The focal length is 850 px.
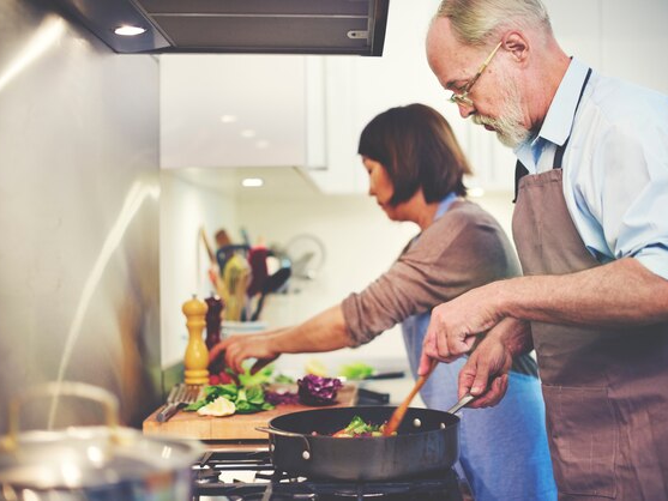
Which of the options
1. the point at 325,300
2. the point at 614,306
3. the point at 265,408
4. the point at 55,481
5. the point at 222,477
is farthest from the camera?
the point at 325,300

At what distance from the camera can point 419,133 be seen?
2012 mm

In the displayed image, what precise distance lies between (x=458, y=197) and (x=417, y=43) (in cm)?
123

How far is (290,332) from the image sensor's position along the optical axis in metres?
1.94

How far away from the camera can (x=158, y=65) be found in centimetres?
206

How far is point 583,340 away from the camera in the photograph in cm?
126

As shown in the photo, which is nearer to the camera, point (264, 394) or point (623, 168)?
point (623, 168)

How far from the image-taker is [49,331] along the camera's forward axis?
1.21 m

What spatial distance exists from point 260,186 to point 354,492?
2.06 m

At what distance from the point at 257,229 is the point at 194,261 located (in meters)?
0.99

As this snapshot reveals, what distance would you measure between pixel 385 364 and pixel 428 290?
1.53 metres

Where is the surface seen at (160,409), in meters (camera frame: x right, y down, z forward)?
(-0.36, 0.33, 1.77)

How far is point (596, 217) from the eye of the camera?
1.14 metres

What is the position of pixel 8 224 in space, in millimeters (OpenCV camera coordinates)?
(-418, -33, 1086)

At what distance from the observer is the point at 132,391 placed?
168 centimetres

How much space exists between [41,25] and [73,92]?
16cm

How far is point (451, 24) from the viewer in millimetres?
1322

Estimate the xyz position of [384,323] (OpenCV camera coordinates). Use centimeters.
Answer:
(11, 16, 187)

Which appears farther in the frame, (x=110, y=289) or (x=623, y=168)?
(x=110, y=289)

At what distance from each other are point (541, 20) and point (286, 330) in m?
0.98

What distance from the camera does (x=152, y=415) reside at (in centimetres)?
171

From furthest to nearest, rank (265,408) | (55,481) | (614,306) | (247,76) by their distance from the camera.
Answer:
1. (247,76)
2. (265,408)
3. (614,306)
4. (55,481)

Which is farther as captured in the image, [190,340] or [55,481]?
[190,340]
